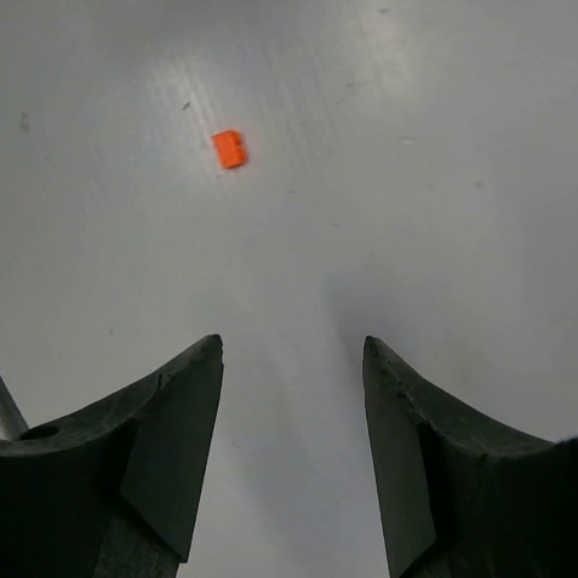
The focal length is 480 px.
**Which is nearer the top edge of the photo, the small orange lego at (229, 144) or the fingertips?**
the small orange lego at (229, 144)

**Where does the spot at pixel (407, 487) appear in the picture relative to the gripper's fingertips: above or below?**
below

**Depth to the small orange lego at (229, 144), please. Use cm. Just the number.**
22.2

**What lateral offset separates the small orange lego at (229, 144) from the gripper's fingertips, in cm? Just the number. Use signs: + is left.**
3.2

